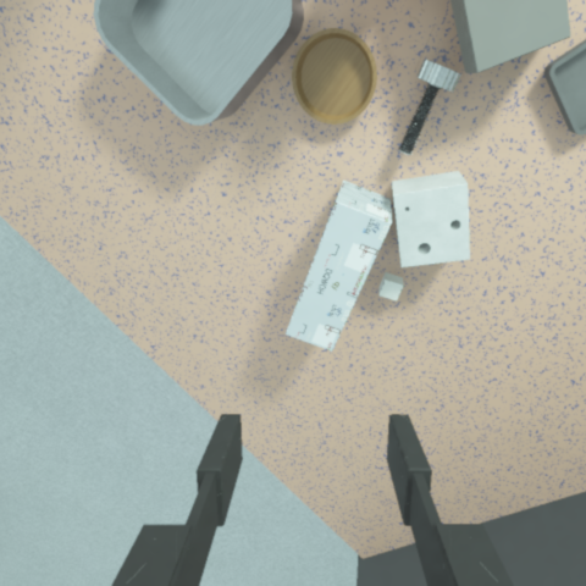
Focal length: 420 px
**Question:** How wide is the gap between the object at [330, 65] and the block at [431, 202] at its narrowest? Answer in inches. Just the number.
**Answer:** 3.1

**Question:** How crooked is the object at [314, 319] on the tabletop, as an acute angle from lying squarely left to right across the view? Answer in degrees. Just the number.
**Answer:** 72

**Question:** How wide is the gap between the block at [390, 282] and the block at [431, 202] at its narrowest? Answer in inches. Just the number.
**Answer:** 1.4

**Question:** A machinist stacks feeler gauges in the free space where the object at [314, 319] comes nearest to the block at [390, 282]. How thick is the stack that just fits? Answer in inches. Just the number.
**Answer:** 1.3

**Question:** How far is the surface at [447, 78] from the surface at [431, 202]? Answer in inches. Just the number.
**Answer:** 4.4

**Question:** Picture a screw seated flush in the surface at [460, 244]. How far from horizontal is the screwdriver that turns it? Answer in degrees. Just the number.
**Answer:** 90

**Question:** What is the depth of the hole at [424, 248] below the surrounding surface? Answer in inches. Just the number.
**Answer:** 0.7

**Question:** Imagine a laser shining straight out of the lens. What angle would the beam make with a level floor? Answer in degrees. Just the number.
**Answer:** 60

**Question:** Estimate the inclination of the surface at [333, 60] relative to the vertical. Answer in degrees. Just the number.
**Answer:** 90

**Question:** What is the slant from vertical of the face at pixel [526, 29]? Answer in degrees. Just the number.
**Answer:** 90

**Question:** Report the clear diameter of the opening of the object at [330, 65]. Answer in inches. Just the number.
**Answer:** 3.0

